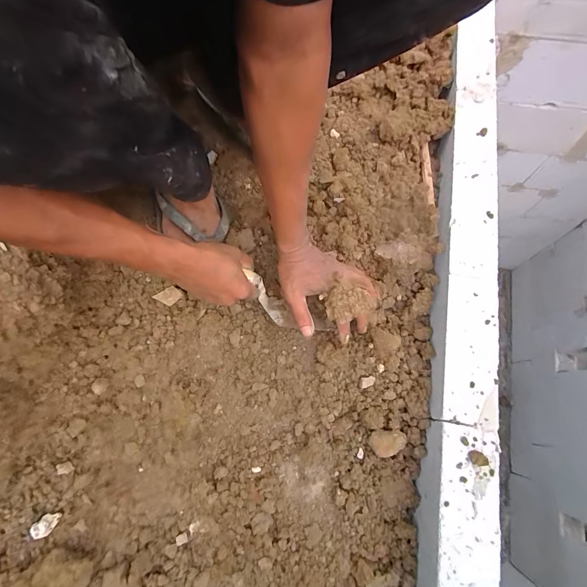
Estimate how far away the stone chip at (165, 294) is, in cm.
54.1
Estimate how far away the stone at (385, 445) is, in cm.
51.8
